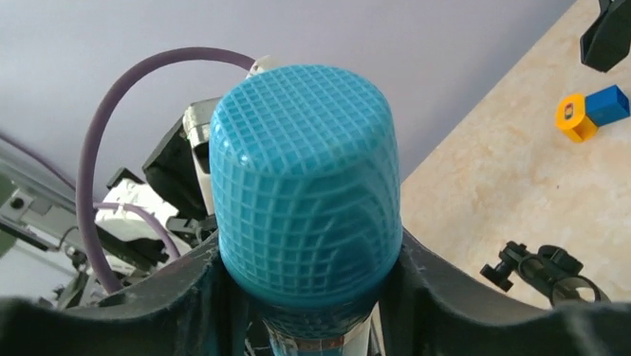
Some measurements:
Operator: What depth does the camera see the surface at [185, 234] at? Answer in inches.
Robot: 14.5 in
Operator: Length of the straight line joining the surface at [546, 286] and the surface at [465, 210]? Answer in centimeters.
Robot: 39.3 cm
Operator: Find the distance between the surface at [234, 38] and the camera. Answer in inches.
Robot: 29.6 in
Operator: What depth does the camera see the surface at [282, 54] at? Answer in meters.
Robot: 0.769 m
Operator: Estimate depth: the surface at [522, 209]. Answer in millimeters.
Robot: 555 mm
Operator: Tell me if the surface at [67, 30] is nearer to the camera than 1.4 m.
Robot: yes
